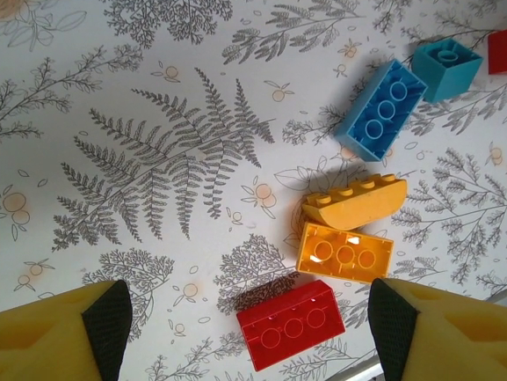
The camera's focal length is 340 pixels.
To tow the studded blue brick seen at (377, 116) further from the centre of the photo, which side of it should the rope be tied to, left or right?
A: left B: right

B

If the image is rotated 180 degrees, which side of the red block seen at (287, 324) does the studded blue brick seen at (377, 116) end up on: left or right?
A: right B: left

B

